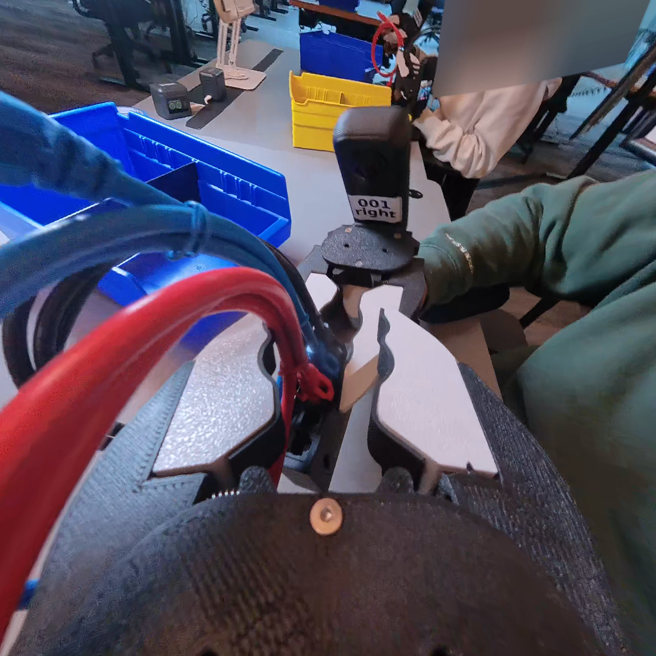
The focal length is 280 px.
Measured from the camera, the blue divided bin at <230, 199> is 37.6 cm away.
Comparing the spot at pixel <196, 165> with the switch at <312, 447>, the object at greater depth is the spot at pixel <196, 165>.
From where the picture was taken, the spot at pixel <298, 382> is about 14.1 cm away.
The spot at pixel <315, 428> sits 15.7 cm from the camera.
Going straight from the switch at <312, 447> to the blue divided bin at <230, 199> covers 35.3 cm.
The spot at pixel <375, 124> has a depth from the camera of 15.0 cm.
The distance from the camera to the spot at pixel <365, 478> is 24.3 cm.
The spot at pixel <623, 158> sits 307.4 cm from the camera.
